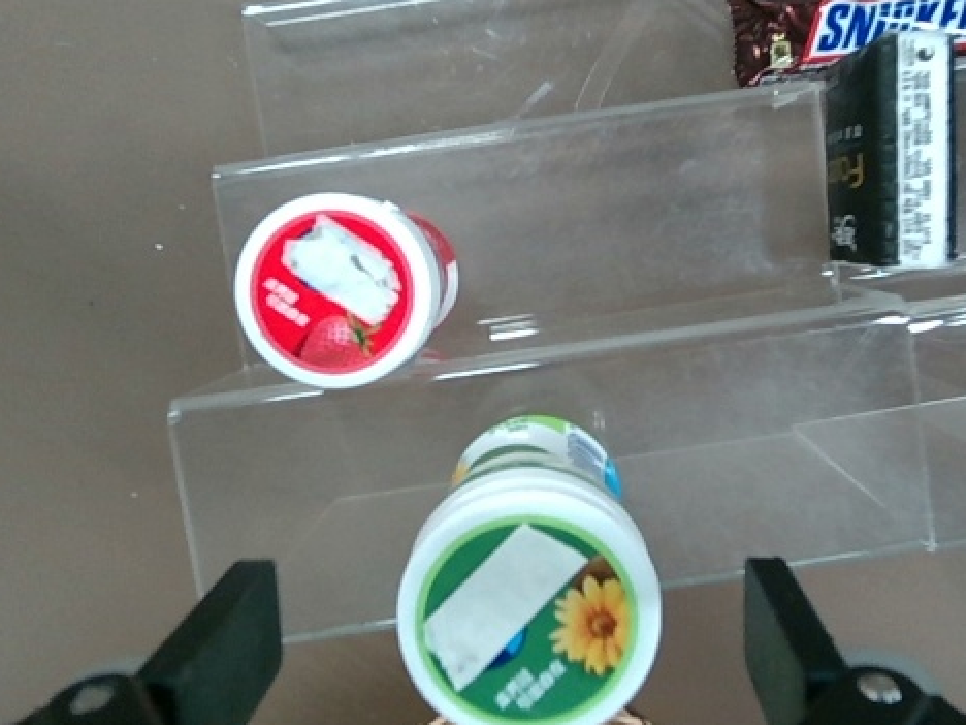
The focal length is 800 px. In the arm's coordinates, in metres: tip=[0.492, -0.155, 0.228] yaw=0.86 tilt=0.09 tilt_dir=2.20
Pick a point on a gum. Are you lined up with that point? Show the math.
Gum: pixel (529, 606)
Where the gripper would land: (516, 559)
Error right in the image ≈ 0.002 m
Error up in the image ≈ -0.010 m
Image right, in the arm's axes = (cos(yaw), sin(yaw)) = (cos(0.86), sin(0.86)) = (0.652, 0.758)
Image up, in the arm's axes = (-sin(yaw), cos(yaw)) = (-0.758, 0.652)
Move = error right · image right + error up · image up = 0.002 · (0.652, 0.758) + (-0.010) · (-0.758, 0.652) = (0.009, -0.005) m
Target = tip + move = (0.492, -0.155) + (0.009, -0.005) = (0.501, -0.160) m
Distance to move = √(0.009² + (-0.005)²) = 0.010 m
Lined up (within 0.02 m)? 0.010 < 0.02, so yes
